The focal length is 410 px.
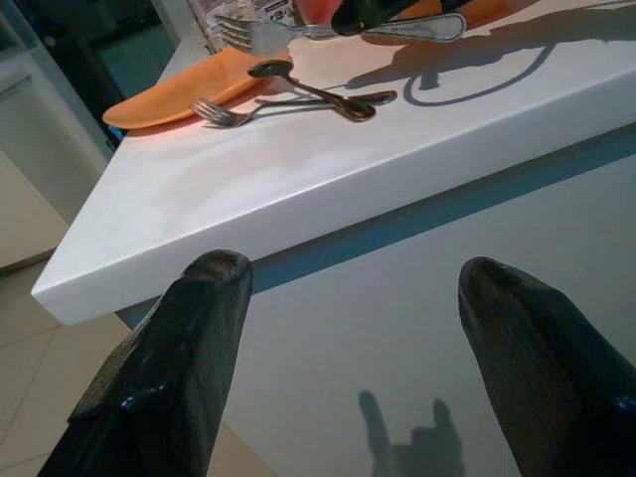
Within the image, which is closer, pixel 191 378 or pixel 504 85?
pixel 191 378

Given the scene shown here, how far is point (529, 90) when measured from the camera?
233mm

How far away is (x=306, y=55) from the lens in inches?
18.11

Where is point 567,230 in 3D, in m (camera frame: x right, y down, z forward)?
(0.179, -0.007, 0.292)

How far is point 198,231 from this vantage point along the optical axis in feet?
0.785

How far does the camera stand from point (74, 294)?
24.8 centimetres

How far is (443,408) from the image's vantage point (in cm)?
43.8

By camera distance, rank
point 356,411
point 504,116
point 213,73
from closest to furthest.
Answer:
point 504,116, point 356,411, point 213,73

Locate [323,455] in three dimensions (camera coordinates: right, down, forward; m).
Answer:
(0.002, 0.249, 0.464)

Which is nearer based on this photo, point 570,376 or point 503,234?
point 570,376

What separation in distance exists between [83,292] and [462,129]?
0.246 metres

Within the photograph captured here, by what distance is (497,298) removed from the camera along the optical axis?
0.081 m

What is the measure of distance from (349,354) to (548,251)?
0.583ft

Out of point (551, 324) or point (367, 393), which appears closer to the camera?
point (551, 324)

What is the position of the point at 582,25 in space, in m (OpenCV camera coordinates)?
(0.180, -0.148, 0.277)

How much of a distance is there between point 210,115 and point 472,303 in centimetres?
32.6

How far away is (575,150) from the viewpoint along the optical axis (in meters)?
0.247

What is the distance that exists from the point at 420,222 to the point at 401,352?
144mm

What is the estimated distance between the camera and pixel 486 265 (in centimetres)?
9.4

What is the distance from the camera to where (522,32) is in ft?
0.997

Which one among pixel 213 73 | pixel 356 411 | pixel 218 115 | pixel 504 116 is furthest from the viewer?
pixel 213 73

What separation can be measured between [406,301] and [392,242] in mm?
65

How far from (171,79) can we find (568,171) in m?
0.486
